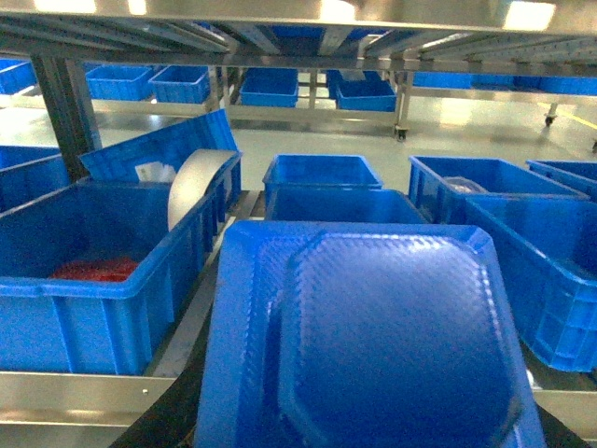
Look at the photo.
depth reading for the surface at x=62, y=360 (meters):
0.515
real distance the surface at x=74, y=155 to the surface at x=71, y=310 (meters):
0.804
the surface at x=78, y=297 z-depth (meters):
0.469
